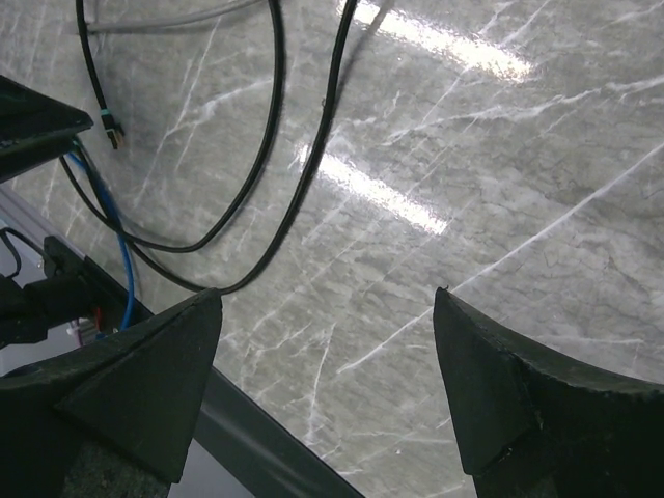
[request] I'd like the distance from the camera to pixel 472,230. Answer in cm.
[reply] It's 27.2 centimeters away.
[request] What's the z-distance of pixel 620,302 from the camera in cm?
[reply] It's roughly 23.8 centimeters from the lens.
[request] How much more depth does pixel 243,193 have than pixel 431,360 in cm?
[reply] It's 5.1 centimeters deeper.
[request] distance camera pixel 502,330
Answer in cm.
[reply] Pixel 502,330 sits about 10.1 centimeters away.
